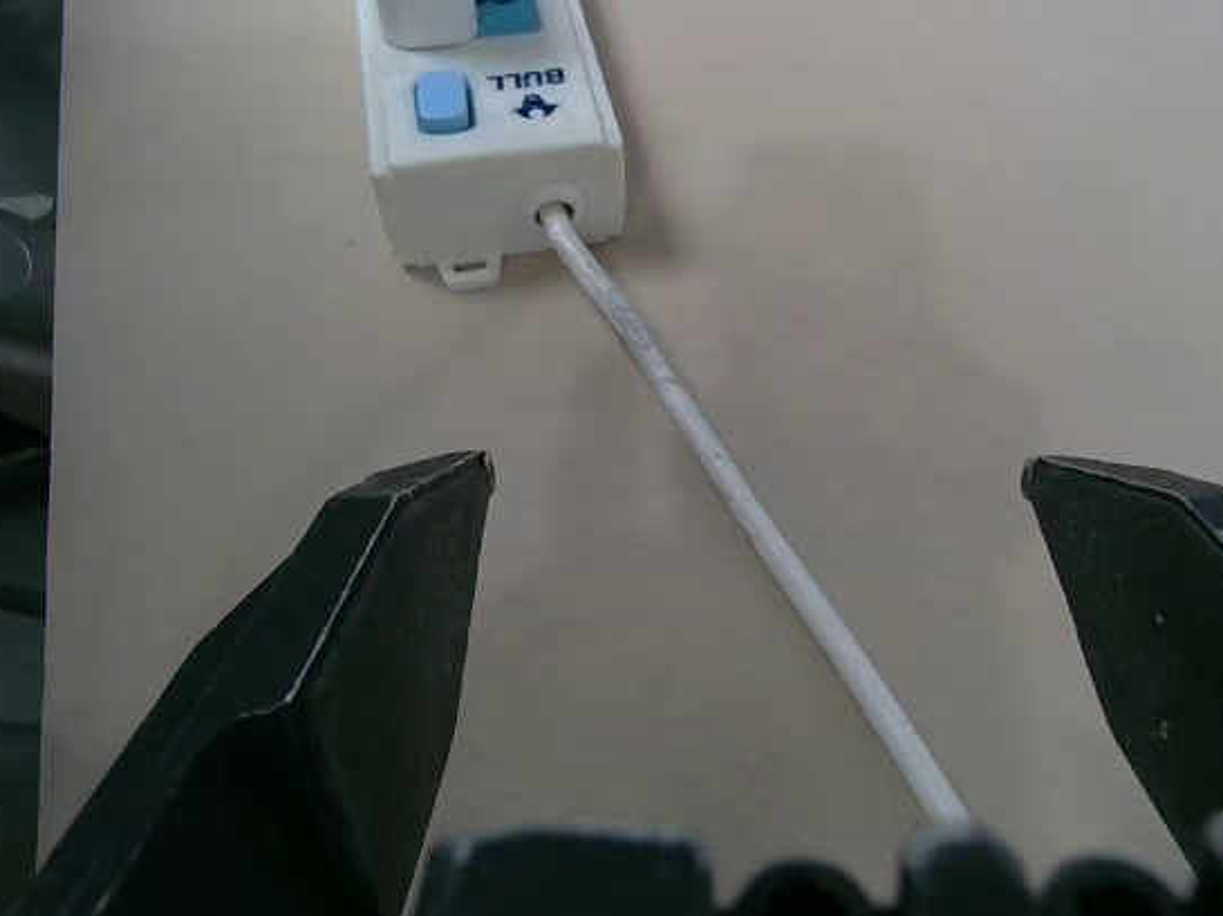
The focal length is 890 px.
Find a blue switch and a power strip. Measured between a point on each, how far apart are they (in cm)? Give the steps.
Blue switch: pixel (444, 92), depth ≈ 20.6 cm
Power strip: pixel (489, 126), depth ≈ 20.7 cm
Offset in the image plane ≈ 1.3 cm
Depth offset = 20.7 - 20.6 = 0.1 cm
Total distance = √(offset in the image plane² + depth offset²) = √(1.3² + 0.1²) = 1.3 cm
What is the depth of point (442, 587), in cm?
8.6
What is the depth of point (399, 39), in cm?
21.7
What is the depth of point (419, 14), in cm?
21.3
